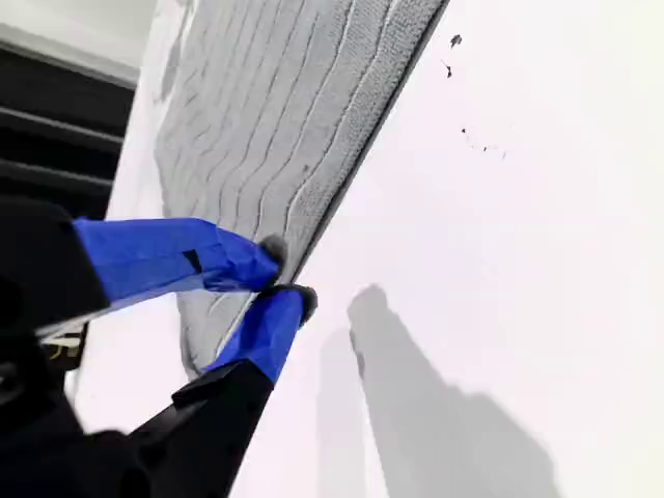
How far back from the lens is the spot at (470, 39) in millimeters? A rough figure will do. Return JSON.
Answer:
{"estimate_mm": 128}
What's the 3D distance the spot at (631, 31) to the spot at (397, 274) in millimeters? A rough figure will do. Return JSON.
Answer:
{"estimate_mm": 80}
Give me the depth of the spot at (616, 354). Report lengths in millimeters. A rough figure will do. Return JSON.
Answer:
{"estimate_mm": 88}
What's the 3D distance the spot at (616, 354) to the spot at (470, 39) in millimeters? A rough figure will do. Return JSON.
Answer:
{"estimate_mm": 88}
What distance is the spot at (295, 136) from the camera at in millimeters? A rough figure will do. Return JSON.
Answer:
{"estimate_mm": 209}
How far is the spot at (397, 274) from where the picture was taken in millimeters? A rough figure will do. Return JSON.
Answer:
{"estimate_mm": 140}
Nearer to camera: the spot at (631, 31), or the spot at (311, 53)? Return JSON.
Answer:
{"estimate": "spot at (631, 31)"}
